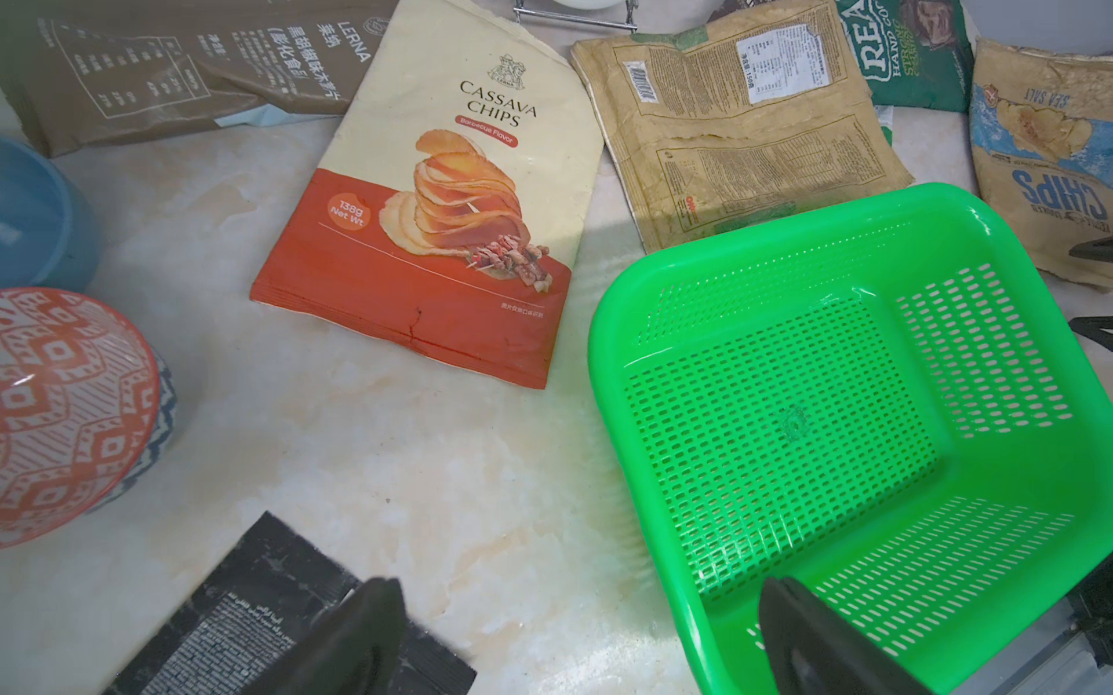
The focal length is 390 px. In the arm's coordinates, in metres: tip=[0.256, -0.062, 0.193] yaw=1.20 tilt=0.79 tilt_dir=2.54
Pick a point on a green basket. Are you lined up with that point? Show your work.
Green basket: pixel (855, 406)
Going straight down, the gripper lands at: (511, 526)
Offset right in the picture ≈ 0.298 m
Offset up in the picture ≈ 0.087 m
Picture right, in the arm's axes = (cos(yaw), sin(yaw)) = (cos(1.20), sin(1.20)) = (0.362, 0.932)
Picture up, in the arm's axes = (-sin(yaw), cos(yaw)) = (-0.932, 0.362)
Move = offset right * picture right + offset up * picture up = 0.298 * (0.362, 0.932) + 0.087 * (-0.932, 0.362) = (0.027, 0.309) m
Target = tip + move = (0.256, -0.062) + (0.027, 0.309) = (0.283, 0.247) m
Distance to move = sqrt(0.027^2 + 0.309^2) = 0.310 m
Lined up (within 0.02 m)? 0.310 >= 0.02, so no
